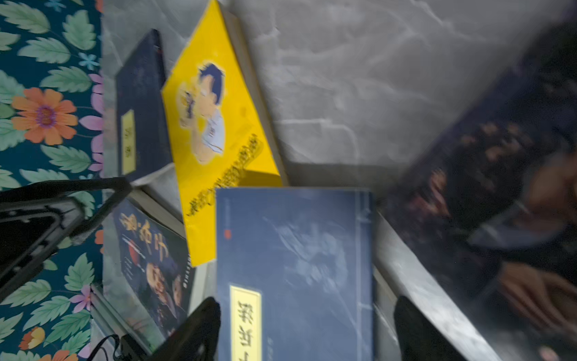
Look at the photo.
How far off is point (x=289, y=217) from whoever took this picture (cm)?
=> Around 16.9 centimetres.
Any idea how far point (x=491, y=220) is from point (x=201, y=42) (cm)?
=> Around 27.5 centimetres.
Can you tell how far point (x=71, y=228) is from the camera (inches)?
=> Around 6.9 inches.
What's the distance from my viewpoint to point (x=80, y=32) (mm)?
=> Around 528 millimetres.
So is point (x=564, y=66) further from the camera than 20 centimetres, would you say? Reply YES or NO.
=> NO.
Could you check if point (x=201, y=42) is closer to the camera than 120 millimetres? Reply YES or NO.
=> NO.
